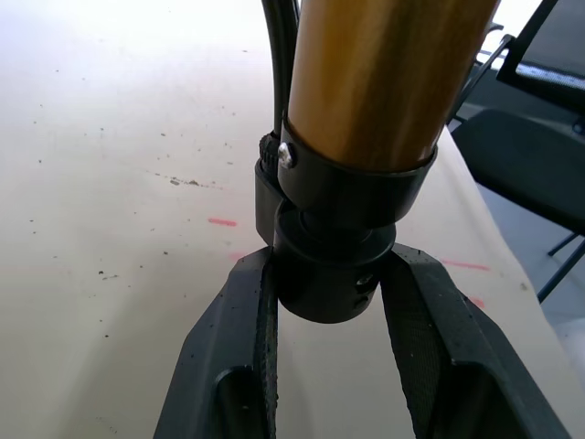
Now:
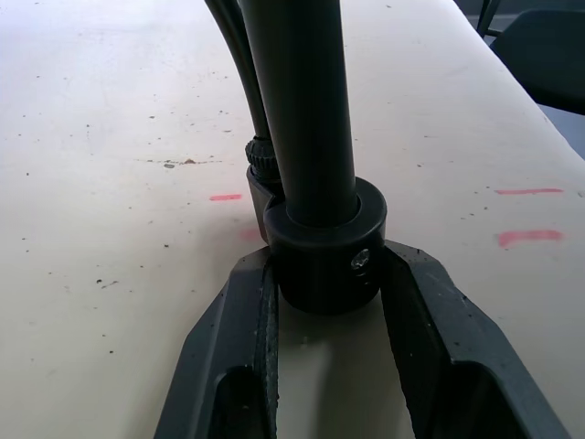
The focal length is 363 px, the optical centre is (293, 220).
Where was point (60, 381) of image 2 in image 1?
[58, 354]
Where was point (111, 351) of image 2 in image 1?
[106, 335]
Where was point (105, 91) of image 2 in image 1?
[121, 100]
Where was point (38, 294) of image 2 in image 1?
[43, 275]
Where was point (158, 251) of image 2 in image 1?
[157, 257]
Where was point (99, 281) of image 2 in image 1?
[100, 272]
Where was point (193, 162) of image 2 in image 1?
[196, 184]
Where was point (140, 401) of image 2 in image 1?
[129, 381]
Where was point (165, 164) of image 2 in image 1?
[171, 180]
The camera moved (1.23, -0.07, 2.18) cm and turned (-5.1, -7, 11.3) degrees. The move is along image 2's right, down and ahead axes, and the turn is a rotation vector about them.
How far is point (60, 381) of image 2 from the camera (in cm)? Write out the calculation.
Same point in image 1: (58, 354)
Lens distortion: small
With the camera's turn undone = (58, 354) rotated by (5.1, 7, -11.3) degrees = (147, 346)
Parallax in x = 147 − 60 = 87 px
Pixels from centre = 147 − 293 = -146 px
Depth = (focal length × move right − pixels from centre × move ahead) / parallax = (363 × 1.23 − (-146) × 2.18) / 87 = (446.49 − (-318.28)) / 87 = 764.77 / 87 = 8.8 cm
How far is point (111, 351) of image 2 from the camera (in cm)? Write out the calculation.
Same point in image 1: (106, 335)
Lens distortion: small
With the camera's turn undone = (106, 335) rotated by (5.1, 7, -11.3) degrees = (184, 323)
Parallax in x = 184 − 111 = 73 px
Pixels from centre = 184 − 293 = -109 px
Depth = (focal length × move right − pixels from centre × move ahead) / parallax = (363 × 1.23 − (-109) × 2.18) / 73 = (446.49 − (-237.62)) / 73 = 684.11 / 73 = 9.4 cm
